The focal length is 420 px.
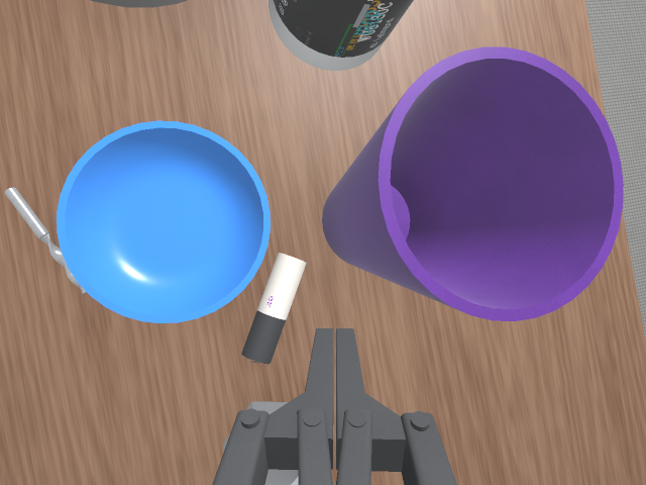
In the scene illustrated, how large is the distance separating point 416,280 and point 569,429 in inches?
7.99

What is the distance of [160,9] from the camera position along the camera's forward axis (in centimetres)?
20.0

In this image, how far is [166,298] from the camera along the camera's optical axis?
0.610ft

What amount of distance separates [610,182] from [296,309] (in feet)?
0.458

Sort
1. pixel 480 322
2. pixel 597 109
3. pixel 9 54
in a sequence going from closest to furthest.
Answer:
1. pixel 597 109
2. pixel 9 54
3. pixel 480 322

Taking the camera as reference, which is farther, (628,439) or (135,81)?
(628,439)

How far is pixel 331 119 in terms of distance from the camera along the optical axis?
0.215m

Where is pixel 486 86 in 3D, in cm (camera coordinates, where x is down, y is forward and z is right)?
(-4.5, 12.1, 4.7)

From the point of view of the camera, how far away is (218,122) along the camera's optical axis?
0.668 ft

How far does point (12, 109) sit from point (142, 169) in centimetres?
6.1

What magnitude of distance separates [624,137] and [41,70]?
152.8 cm

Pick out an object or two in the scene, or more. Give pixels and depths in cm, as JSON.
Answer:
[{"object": "battery", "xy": [274, 308], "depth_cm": 19.2}, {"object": "bowl", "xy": [164, 221], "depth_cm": 19.3}, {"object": "cup", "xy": [485, 188], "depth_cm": 16.1}]

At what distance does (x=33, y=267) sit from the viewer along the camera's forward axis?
0.185 meters

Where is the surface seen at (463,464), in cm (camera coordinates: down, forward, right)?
(11.7, 22.4, 7.5)

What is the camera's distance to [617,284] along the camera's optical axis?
0.248 m

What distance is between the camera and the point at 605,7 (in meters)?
1.284

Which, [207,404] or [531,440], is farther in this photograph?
[531,440]

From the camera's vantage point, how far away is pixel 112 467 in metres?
0.189
